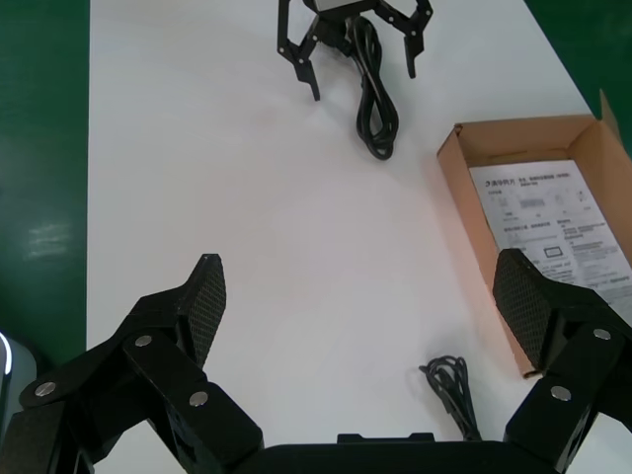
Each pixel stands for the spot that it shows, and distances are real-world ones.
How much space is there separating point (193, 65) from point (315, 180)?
0.188 m

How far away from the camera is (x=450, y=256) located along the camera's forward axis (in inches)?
16.29

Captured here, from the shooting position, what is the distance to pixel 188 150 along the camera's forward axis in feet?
1.368

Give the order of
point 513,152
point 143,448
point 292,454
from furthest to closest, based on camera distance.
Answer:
point 513,152 → point 143,448 → point 292,454

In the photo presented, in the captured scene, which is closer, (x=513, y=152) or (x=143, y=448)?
(x=143, y=448)

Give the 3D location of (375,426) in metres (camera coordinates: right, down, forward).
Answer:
(0.047, 0.147, 0.331)

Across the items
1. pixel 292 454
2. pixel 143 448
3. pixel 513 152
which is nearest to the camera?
pixel 292 454

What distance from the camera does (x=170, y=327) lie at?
0.106 meters

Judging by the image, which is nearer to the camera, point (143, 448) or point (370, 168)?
point (143, 448)

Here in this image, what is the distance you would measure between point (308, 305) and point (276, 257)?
52 mm

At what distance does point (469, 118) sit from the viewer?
0.506 metres

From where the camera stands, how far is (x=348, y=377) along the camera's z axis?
34.4 cm

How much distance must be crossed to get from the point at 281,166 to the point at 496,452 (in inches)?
15.03

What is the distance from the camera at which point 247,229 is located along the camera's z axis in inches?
15.31

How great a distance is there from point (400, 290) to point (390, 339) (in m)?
0.047

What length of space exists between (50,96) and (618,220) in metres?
0.644

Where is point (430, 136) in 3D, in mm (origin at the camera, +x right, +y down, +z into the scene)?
(129, -113, 481)

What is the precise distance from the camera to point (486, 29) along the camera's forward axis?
1.959ft

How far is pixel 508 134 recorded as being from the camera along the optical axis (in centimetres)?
44.4

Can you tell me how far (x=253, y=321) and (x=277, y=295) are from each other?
0.030 m

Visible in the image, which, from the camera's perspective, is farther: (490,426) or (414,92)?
(414,92)

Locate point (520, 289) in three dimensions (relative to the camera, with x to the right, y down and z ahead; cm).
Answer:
(6.3, 1.6, 12.9)

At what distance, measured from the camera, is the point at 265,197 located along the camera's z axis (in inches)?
16.07
